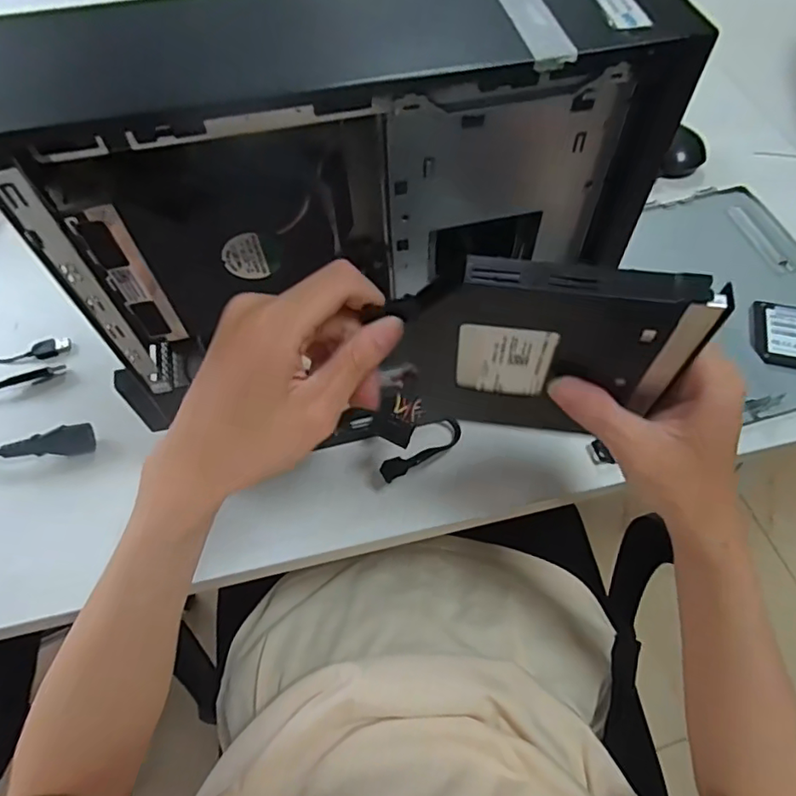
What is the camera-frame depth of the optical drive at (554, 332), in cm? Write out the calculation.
Edge pixels: (384, 310), (718, 330)
Physical size parallel to the image plane ≈ 16.9 cm
Size in pixels = √((718 − 384)² + (330 − 310)²) = 335 px
Focal length ≈ 550 px
Depth = focal length × physical size ÷ size in pixels = 550 × 16.9 ÷ 335 = 27.7 cm
